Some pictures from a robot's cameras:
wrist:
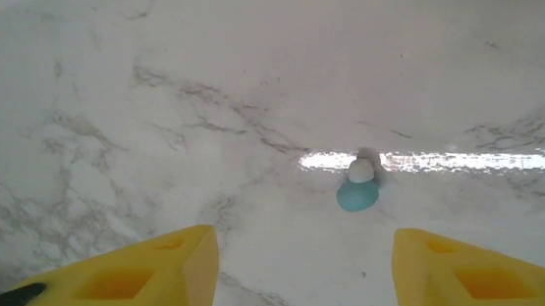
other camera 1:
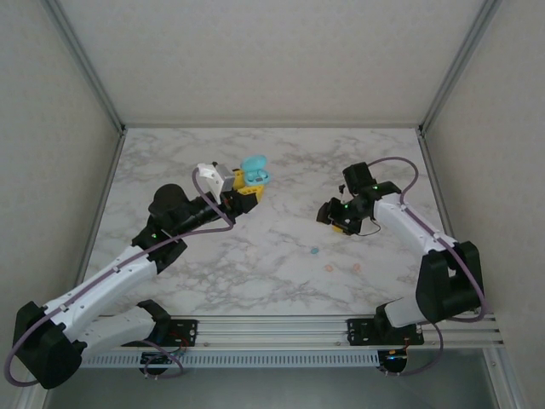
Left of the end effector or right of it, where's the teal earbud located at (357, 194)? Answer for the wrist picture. Right.
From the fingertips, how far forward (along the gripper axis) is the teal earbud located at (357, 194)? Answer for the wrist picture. About 7.6 cm.
